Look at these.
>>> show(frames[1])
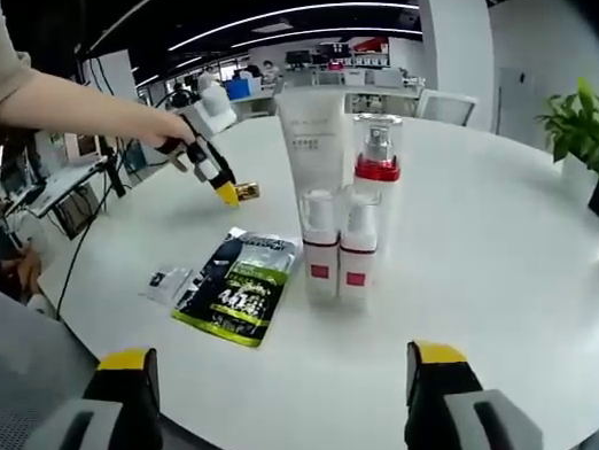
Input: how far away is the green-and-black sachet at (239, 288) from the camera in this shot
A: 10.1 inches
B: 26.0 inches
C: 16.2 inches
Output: A
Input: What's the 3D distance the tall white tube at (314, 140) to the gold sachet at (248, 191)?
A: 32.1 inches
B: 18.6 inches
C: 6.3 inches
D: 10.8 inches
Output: D
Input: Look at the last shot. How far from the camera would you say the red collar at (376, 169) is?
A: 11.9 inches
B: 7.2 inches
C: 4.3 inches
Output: B
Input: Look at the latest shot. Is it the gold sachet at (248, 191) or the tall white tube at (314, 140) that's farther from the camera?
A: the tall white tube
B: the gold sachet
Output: B
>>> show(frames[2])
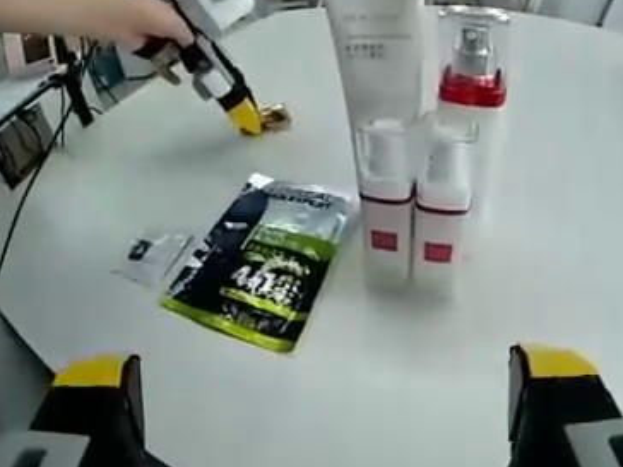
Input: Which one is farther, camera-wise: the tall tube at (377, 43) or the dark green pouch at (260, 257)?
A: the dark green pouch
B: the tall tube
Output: A
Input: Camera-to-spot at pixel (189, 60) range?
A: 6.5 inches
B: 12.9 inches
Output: B
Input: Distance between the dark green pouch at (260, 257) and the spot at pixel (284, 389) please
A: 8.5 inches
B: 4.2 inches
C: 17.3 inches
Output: B
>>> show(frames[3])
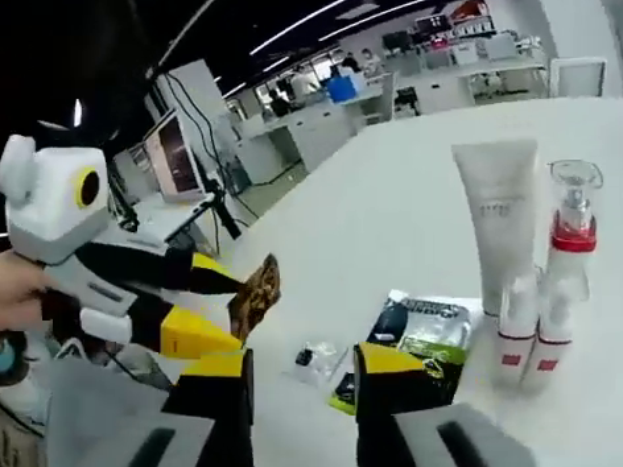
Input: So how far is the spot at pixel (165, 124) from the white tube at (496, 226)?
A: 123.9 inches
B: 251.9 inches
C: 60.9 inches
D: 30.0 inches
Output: D
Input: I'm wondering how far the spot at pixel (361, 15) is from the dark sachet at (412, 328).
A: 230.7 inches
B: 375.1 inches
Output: A
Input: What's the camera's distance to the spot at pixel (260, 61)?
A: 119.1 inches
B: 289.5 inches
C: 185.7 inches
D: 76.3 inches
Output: C
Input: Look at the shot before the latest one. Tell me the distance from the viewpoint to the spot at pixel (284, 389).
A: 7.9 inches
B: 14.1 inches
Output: A
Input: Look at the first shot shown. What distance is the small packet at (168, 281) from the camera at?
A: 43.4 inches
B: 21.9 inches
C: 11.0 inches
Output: C
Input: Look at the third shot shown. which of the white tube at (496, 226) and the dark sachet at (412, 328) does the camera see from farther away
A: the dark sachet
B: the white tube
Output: A
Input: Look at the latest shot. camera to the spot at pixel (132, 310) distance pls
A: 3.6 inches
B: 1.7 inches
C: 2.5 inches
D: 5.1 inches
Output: D
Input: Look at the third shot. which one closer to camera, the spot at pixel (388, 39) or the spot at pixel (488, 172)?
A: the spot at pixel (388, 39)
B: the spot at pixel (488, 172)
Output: B
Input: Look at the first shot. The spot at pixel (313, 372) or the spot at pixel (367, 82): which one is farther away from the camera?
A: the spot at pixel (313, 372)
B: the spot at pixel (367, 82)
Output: B
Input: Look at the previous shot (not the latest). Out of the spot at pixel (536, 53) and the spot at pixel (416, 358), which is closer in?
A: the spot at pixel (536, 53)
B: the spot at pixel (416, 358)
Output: B
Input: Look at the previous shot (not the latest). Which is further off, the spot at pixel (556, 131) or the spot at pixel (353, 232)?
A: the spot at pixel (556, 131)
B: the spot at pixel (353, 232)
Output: A
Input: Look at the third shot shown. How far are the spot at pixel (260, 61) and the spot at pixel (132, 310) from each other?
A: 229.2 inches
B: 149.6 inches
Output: A
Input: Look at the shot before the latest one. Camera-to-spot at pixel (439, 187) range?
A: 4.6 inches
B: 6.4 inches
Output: B
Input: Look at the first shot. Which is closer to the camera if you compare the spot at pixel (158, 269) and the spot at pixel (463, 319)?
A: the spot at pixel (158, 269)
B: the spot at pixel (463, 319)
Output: B
